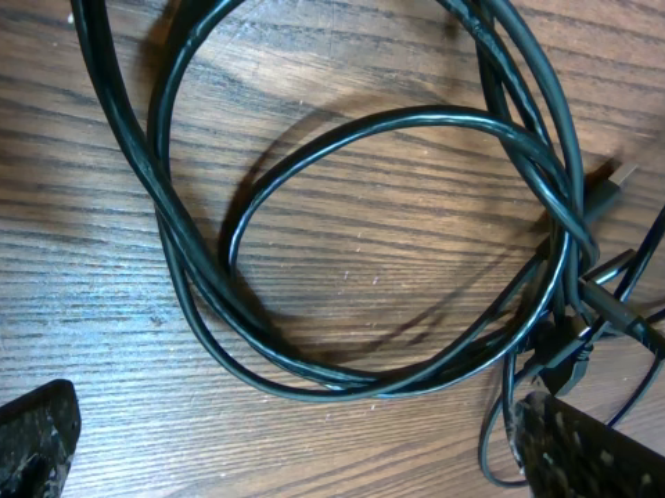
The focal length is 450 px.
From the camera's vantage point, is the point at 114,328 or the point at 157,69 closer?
the point at 157,69

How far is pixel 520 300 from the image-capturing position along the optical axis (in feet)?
0.655

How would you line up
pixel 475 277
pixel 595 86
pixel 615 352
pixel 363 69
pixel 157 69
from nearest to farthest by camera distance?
pixel 157 69 → pixel 363 69 → pixel 595 86 → pixel 475 277 → pixel 615 352

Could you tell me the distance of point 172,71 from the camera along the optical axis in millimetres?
96

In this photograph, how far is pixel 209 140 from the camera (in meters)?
0.112

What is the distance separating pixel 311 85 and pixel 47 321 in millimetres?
95

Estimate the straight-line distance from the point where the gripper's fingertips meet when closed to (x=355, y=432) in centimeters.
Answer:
11.8

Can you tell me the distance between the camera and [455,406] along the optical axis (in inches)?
8.86

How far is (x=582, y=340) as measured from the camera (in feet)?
0.650

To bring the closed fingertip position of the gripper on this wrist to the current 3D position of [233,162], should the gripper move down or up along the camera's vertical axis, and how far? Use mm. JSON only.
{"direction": "up", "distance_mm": 57}

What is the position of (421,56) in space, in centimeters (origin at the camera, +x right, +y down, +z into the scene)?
(2.4, -5.3, 12.6)

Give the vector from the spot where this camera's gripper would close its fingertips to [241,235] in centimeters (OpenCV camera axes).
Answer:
(-1.9, -3.8, 3.1)

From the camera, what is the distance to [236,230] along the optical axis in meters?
0.124

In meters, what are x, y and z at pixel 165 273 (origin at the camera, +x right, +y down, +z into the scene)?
(-0.048, 0.007, 0.125)

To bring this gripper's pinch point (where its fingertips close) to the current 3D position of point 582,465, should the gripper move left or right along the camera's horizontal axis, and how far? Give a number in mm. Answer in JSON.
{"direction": "right", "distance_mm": 49}

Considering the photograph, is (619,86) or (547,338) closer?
(619,86)

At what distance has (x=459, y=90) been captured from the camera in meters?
0.136

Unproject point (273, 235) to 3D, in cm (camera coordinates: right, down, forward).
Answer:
(-1.8, -0.4, 13.4)

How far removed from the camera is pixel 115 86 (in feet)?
0.296

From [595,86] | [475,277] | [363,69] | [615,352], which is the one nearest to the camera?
[363,69]

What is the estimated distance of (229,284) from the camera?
0.413 feet

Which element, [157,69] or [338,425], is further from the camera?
[338,425]

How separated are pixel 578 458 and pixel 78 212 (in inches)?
4.61

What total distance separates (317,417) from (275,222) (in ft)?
0.311

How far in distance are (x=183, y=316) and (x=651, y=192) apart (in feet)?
0.665

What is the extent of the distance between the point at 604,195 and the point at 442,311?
2.96 inches

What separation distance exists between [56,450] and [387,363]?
0.128 m
